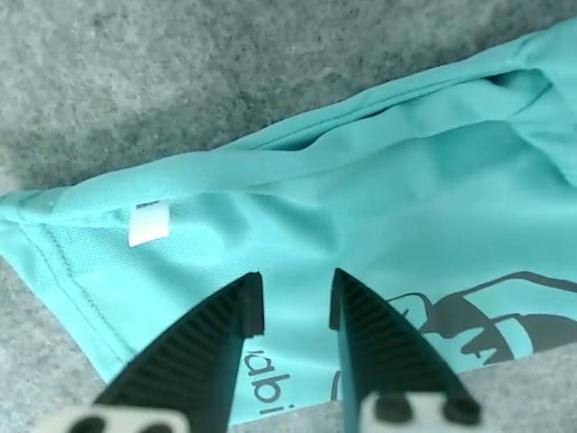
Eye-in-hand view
Question: Kindly provide the distance between the spot at pixel (203, 22) and the small white label at (149, 223). Give it in cm.
Answer: roughly 6.5 cm

Question: In this image, which is closer: the spot at pixel (18, 373) or the spot at pixel (160, 132)?
Answer: the spot at pixel (160, 132)

Question: Looking at this photo, what's the depth of the small white label at (149, 223)? Give it in cm.
Answer: roughly 12.2 cm

Question: what is distance of the spot at pixel (57, 65) to the camera
Give it in cm.
Answer: roughly 13.3 cm

